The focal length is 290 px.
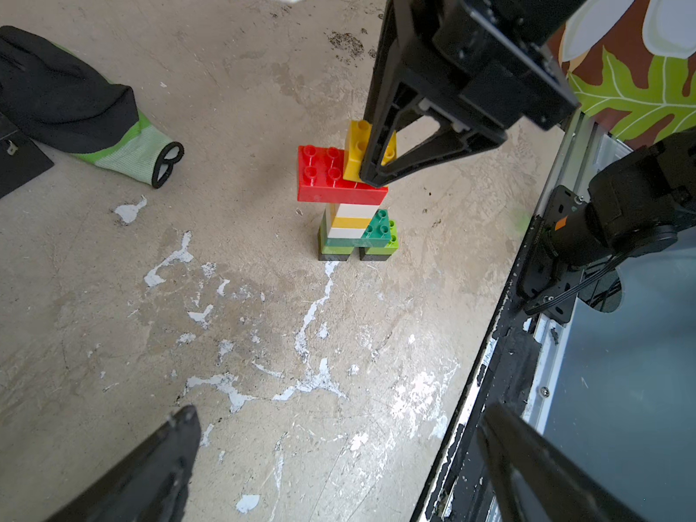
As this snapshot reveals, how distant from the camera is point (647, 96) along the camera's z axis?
1.544ft

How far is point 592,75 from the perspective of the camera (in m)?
0.492

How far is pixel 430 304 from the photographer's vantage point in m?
0.336

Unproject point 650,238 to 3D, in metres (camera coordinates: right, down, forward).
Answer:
(0.293, -0.021, 0.285)

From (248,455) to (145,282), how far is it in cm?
17.4

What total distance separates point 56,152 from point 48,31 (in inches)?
6.59

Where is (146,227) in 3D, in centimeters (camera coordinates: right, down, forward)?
(-20.1, -3.2, 29.1)

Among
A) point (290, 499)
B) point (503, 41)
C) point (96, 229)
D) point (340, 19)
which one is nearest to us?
point (503, 41)

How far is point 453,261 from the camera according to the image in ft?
1.194

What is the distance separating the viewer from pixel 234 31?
0.409m

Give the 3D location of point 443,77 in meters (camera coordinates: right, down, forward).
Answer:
(0.038, -0.069, 0.116)

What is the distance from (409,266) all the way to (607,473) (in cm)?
29.1

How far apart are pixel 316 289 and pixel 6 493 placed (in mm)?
264

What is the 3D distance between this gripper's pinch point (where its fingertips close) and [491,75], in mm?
121

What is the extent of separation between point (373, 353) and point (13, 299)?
0.319 meters

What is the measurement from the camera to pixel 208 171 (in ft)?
1.072

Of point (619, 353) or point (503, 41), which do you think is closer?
point (503, 41)

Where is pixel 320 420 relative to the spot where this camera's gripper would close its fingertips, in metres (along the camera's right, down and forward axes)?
(-0.025, 0.088, 0.175)

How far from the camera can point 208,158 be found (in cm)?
33.2

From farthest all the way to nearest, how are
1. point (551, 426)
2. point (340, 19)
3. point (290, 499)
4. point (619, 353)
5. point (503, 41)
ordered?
1. point (340, 19)
2. point (619, 353)
3. point (551, 426)
4. point (290, 499)
5. point (503, 41)

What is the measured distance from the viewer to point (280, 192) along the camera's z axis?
34.0 cm

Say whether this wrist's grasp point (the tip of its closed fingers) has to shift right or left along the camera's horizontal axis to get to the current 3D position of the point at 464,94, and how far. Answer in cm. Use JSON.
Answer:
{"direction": "right", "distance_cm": 4.4}

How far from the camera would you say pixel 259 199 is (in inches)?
13.00

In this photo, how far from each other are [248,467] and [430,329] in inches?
8.36

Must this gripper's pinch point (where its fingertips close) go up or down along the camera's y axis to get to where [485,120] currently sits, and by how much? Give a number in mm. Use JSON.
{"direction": "up", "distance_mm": 109}

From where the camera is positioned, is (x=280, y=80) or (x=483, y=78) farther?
(x=280, y=80)

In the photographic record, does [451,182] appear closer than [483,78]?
No
